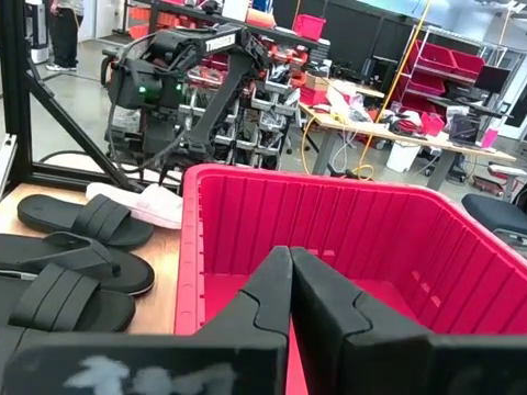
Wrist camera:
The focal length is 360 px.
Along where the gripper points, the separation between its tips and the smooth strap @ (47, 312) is 9.9 in.
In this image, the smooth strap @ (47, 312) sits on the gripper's left.
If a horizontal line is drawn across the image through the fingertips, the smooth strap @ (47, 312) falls below it.
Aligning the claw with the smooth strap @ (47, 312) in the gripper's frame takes 10.1 in left and 8.6 in down.
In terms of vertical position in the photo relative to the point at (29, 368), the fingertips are further up.
